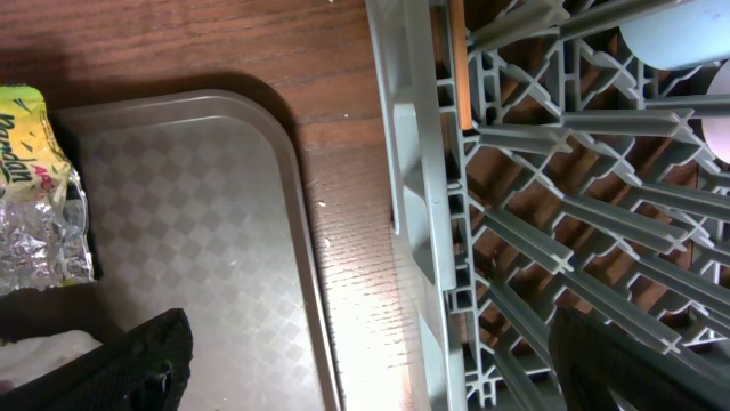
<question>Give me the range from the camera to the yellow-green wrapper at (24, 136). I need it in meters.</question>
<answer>0.200</answer>
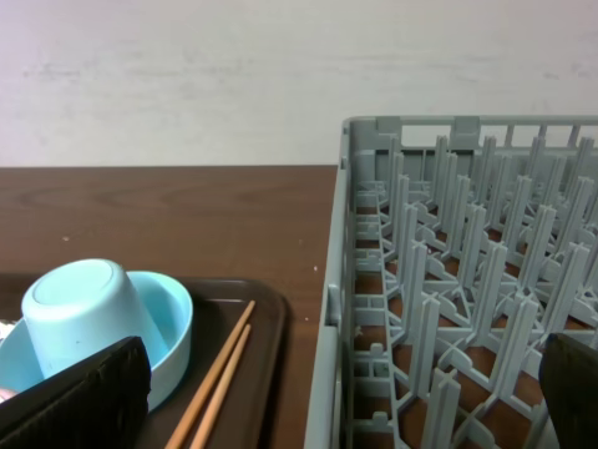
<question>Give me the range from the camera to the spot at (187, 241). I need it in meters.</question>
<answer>0.458</answer>
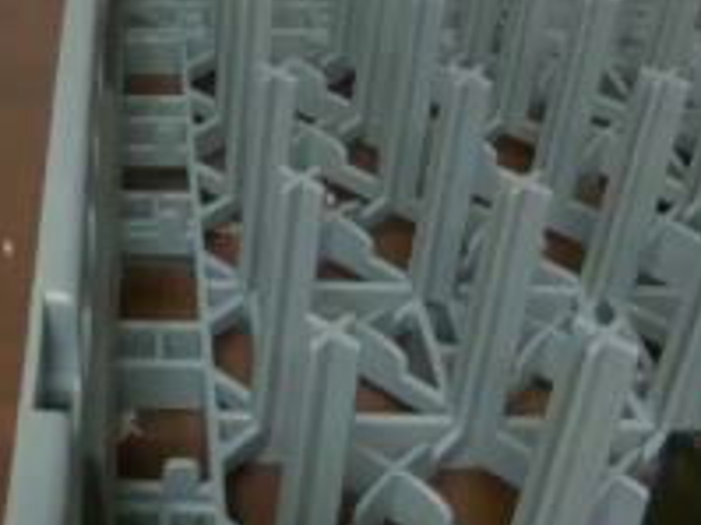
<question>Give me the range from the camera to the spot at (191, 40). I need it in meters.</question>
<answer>0.486</answer>
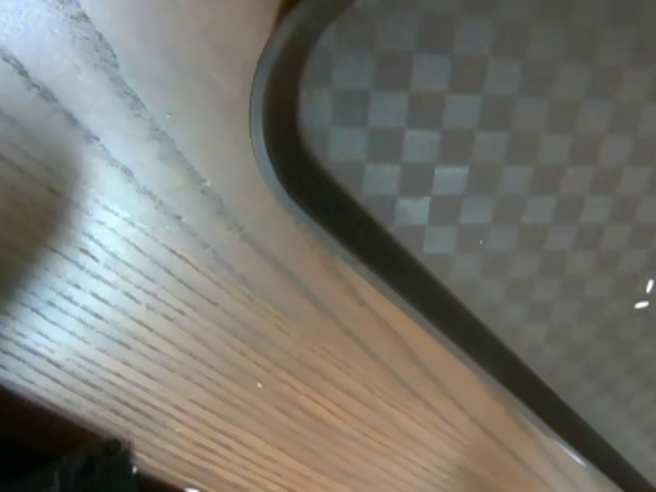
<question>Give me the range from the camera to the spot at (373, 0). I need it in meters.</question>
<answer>0.180</answer>
